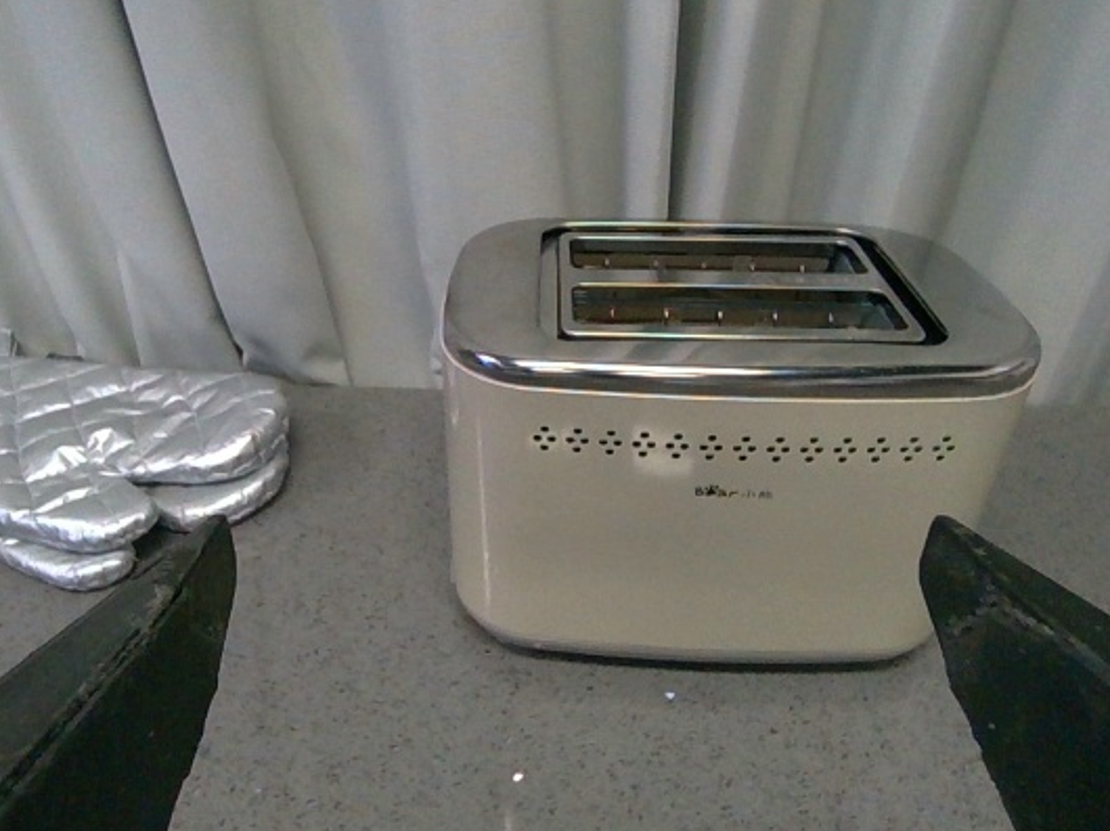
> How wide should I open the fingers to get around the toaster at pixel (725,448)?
Around 23.1 cm.
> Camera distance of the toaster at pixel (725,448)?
Around 33.4 cm.
